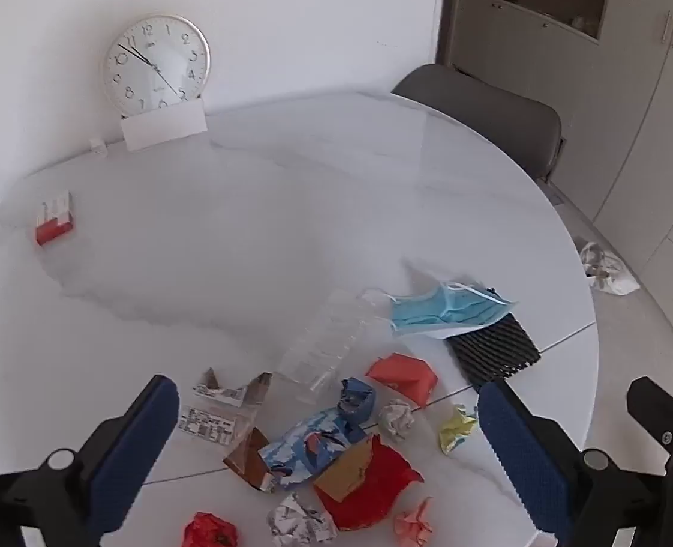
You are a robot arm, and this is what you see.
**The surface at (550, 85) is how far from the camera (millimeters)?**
1667 mm.

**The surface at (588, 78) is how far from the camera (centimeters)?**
139.9 cm.

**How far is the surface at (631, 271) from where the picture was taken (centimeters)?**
149.6 cm.

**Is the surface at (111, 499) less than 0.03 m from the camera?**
No.

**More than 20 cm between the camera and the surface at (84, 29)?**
Yes.

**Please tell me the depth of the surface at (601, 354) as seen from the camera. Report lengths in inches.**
48.2 in.

